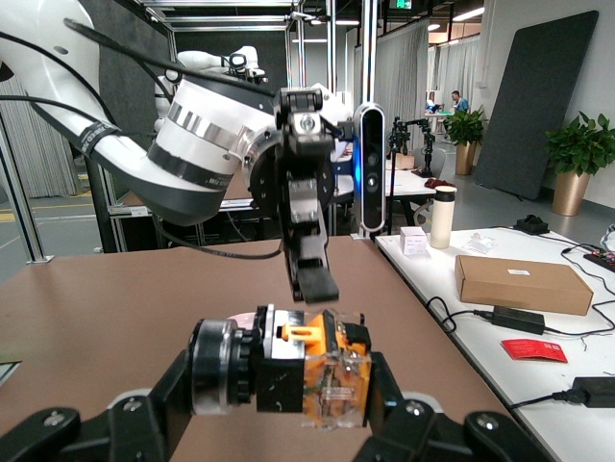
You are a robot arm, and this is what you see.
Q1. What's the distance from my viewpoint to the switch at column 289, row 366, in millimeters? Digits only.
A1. 129

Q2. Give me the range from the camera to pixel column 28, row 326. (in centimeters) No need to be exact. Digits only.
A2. 90

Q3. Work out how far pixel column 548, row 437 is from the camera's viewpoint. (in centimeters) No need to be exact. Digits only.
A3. 59

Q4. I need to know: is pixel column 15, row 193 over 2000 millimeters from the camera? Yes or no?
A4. no

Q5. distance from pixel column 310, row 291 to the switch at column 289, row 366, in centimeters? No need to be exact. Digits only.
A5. 21

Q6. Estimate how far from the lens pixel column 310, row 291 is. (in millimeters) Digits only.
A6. 337

